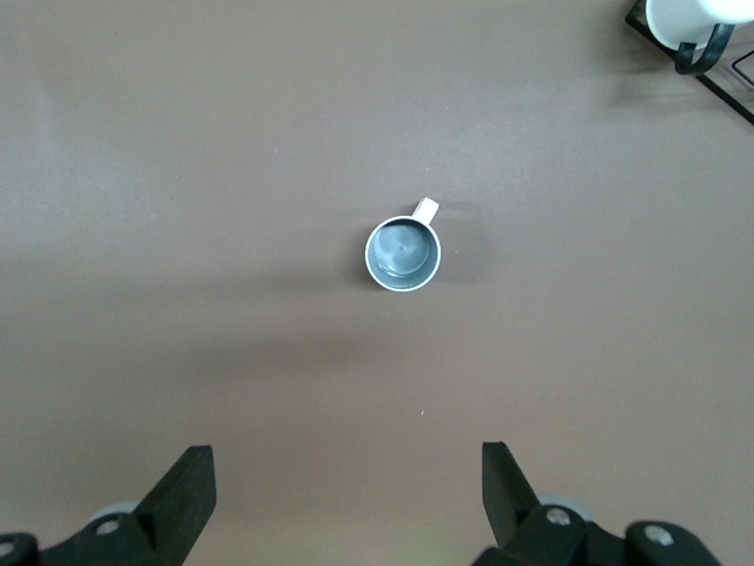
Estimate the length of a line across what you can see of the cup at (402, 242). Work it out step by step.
Actual size ≈ 9.0 cm
Opposite edges: (401, 215), (404, 291)
Size in the image = √((404 - 401)² + (291 - 215)²) = 76 px
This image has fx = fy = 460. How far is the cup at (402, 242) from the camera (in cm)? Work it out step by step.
Depth = focal length × actual size / size in the image = 460 × 9.0 / 76 = 54.5 cm
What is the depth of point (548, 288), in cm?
59.4
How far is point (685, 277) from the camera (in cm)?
58.3
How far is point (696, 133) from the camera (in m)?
0.552
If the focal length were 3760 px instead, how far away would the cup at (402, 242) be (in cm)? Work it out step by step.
Depth = focal length × actual size / size in the image = 3760 × 9.0 / 76 = 445.3 cm
